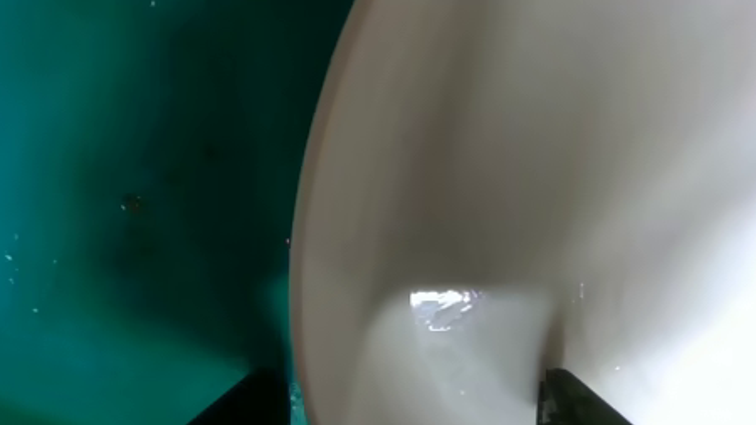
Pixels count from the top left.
Question: Which direction and how far sideways to align the fingertips with the plate at pixel (625, 188), in centimeters?
Answer: Right: 3.3cm

